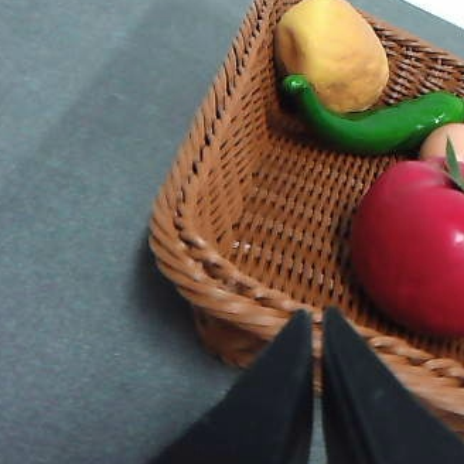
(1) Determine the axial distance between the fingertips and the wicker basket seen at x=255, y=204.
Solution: 19.0 cm
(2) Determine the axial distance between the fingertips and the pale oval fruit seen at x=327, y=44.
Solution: 24.7 cm
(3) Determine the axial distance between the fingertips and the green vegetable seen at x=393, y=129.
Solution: 27.4 cm
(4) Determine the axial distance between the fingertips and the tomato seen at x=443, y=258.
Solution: 12.0 cm
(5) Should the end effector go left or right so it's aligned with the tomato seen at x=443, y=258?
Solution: Right
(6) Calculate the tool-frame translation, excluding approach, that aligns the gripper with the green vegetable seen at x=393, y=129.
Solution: 4.6 cm to the right, then 4.2 cm down
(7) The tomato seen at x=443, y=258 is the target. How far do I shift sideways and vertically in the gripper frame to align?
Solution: 4.8 cm to the right, then 4.9 cm down
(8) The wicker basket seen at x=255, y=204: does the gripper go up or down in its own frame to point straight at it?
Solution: Down
